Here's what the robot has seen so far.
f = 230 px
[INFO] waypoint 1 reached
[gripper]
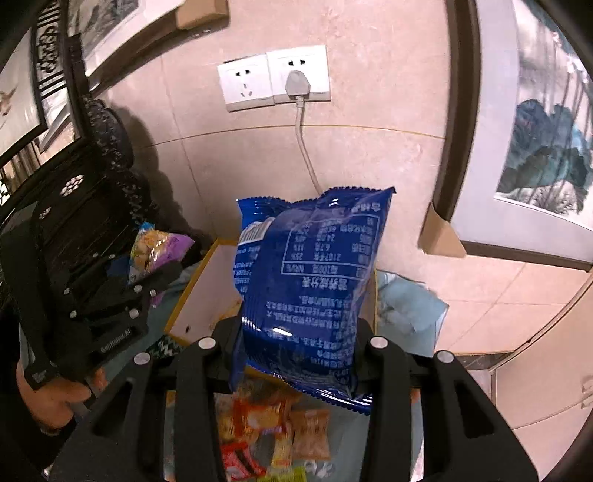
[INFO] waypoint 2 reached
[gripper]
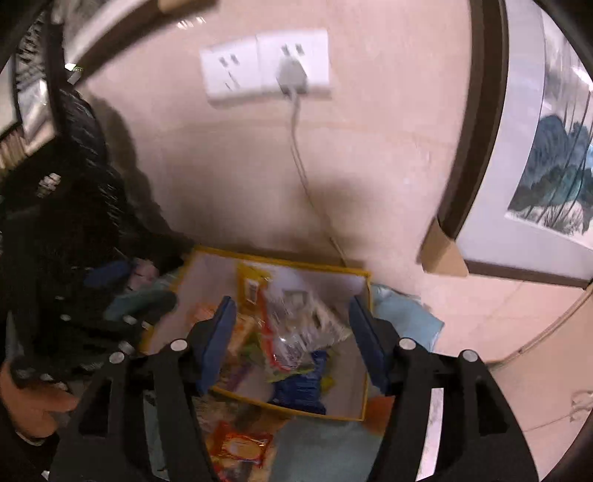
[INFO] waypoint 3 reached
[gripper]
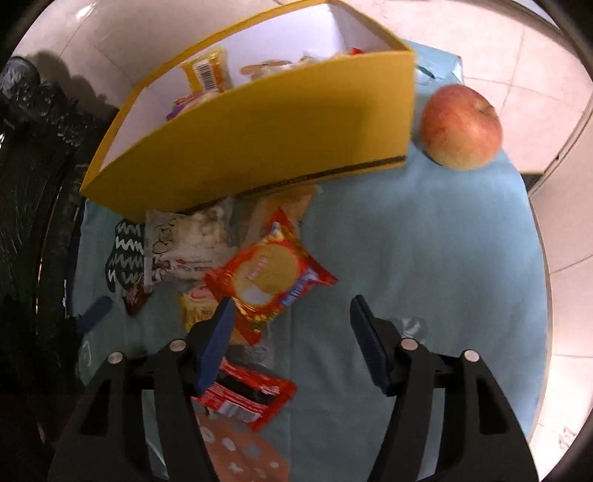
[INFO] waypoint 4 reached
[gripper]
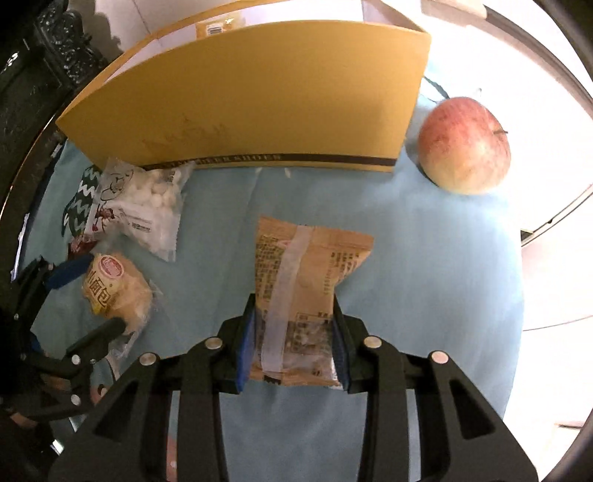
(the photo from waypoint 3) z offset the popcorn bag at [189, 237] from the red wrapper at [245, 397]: 0.053 metres
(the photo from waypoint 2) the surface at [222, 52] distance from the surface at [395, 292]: 0.525 metres
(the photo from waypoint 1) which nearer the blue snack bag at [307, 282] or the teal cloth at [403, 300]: The blue snack bag
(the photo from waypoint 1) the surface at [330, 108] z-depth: 0.284 metres
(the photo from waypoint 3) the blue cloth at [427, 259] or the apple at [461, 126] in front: The apple
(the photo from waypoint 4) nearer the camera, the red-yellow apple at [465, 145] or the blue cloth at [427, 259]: The red-yellow apple
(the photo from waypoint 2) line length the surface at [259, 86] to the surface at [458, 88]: 0.246 metres
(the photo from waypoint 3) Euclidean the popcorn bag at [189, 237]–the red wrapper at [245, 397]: 0.145 metres
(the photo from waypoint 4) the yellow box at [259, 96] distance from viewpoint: 0.114 metres
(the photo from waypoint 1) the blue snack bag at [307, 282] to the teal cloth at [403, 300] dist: 0.408 metres
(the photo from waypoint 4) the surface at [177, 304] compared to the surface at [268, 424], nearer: The surface at [268, 424]
